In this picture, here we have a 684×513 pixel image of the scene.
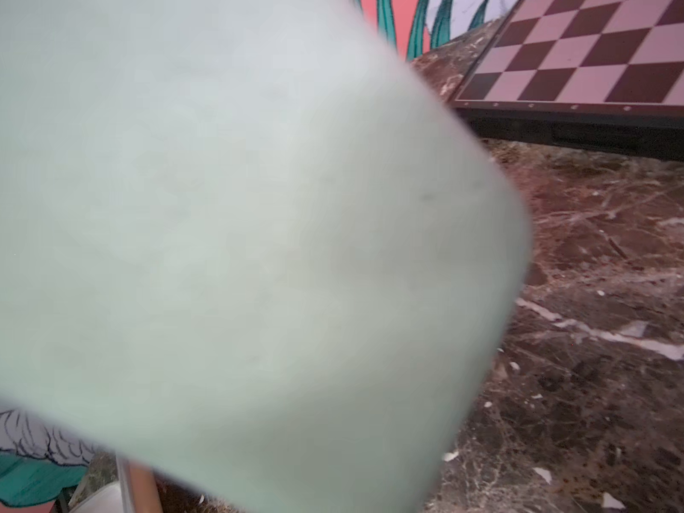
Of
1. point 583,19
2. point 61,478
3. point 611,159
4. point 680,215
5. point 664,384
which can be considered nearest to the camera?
point 664,384

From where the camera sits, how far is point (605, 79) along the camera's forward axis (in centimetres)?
19.6

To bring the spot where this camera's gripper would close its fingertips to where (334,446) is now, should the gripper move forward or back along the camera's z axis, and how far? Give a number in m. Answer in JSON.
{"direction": "back", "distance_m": 0.062}

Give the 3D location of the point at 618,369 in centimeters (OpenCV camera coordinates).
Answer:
(15.5, 5.9, 14.7)

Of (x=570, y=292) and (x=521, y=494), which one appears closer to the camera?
(x=521, y=494)

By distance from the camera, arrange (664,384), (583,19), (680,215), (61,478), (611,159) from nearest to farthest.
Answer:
(664,384)
(680,215)
(611,159)
(583,19)
(61,478)

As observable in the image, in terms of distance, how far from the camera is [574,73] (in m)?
0.21

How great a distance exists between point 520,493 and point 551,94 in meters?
0.26

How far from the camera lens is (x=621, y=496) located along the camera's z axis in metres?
0.13

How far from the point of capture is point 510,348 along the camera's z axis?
185 millimetres

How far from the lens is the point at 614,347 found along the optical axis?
0.499ft

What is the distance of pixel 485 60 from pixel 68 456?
781 mm

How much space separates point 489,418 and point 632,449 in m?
0.07

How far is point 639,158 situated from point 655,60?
61mm

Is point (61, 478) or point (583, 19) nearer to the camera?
point (583, 19)

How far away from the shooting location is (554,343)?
0.17 meters

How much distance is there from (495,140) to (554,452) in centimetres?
24.2

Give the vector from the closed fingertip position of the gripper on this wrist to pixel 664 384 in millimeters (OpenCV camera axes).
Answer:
(159, 9, 40)

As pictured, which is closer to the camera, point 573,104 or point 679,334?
point 679,334

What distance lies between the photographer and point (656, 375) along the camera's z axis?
0.449ft

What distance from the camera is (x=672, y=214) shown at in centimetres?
16.1

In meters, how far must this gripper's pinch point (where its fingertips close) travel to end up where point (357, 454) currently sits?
0.07

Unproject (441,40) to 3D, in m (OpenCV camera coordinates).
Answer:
(0.153, -0.306, 0.435)

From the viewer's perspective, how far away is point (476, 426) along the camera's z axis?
0.18 m

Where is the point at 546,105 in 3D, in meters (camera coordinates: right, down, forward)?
(0.162, -0.111, 0.217)

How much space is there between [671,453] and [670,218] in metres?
0.12

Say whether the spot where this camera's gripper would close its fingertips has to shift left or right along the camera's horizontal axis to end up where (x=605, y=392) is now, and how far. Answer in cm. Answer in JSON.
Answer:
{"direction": "right", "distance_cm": 13.9}
